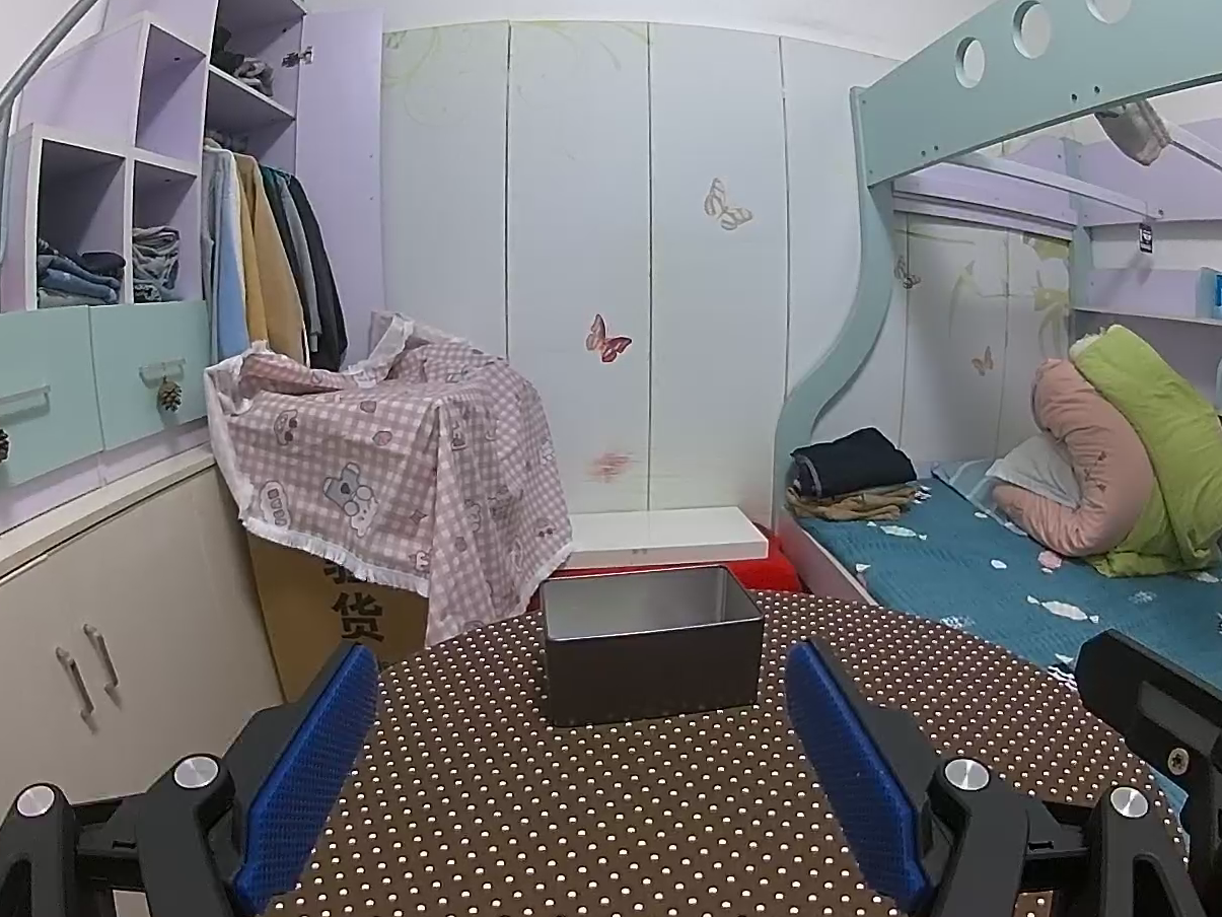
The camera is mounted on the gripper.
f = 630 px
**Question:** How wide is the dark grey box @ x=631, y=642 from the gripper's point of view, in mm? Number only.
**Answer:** 142

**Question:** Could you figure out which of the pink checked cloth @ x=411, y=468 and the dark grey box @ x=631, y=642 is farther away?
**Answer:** pink checked cloth

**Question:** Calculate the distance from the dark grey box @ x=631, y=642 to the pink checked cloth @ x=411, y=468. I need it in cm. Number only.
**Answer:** 70.2

